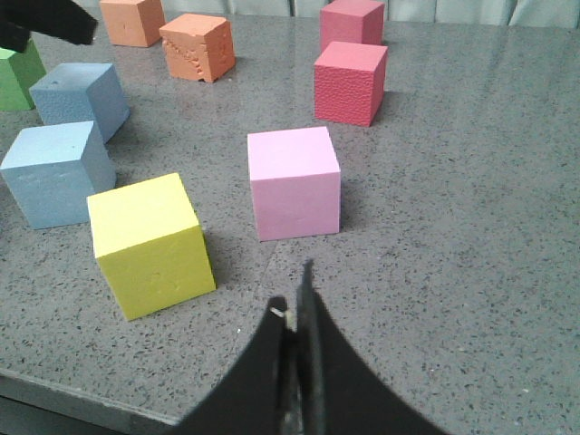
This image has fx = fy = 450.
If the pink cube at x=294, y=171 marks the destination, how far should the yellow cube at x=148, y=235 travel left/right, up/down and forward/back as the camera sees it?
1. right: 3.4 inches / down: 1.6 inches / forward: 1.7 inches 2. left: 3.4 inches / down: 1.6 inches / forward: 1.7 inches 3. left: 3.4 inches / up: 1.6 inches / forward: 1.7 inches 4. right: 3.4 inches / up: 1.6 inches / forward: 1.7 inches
4
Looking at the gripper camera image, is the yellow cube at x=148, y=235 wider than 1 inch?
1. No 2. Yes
2
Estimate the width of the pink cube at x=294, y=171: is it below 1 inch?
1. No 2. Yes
1
